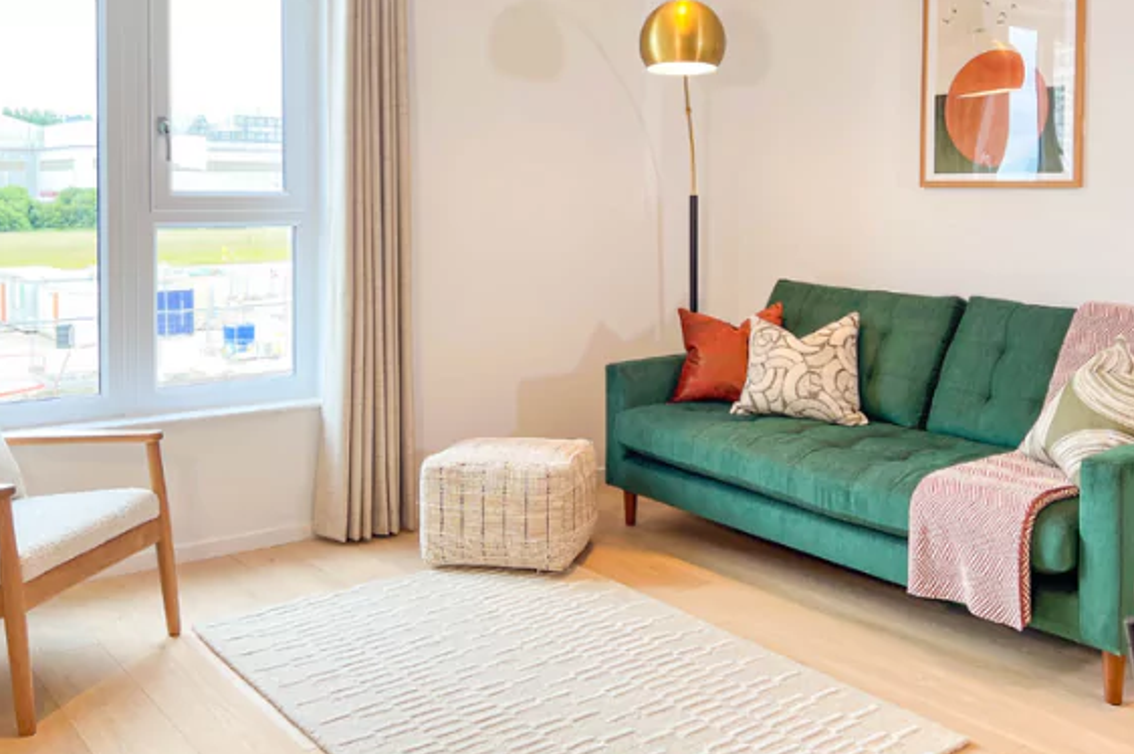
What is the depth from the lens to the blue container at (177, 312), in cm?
439.5
